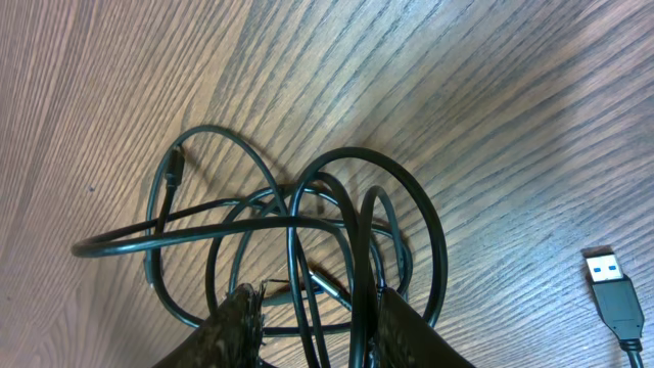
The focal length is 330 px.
### Please estimate how far the surface at column 134, row 317 lies from the surface at column 235, row 313. No need to be exact.
Approximately 31 cm.

### farther from camera: the surface at column 545, row 98 than the surface at column 333, row 70?
No.

### Given 3 cm, is the surface at column 235, row 313 nearer the camera than that?
No.

### Camera distance of the surface at column 409, row 229? No need to be exact.
Approximately 19 cm.

### Does the surface at column 134, row 317 appear closer to the camera than the surface at column 613, row 246 in this picture?
No.

### Can you tell if the surface at column 455, row 85 is more than 36 cm away from the camera?
No.

### Quick check: how far is the surface at column 333, row 70 from the surface at column 455, row 85? No need to be exact.
Approximately 6 cm.

